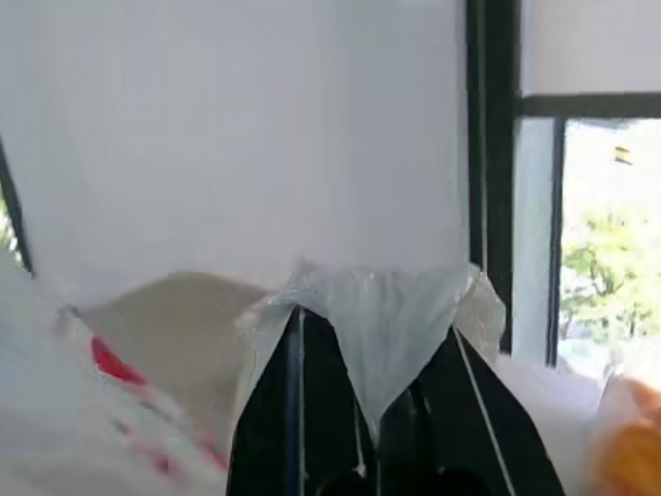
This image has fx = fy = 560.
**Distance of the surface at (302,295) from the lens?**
3.3 in

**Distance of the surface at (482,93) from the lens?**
30.6 in

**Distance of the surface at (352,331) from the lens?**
3.1 in

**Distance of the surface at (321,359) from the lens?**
2.8 in

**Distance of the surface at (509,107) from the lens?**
30.5 in

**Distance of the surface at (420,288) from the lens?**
3.3 in

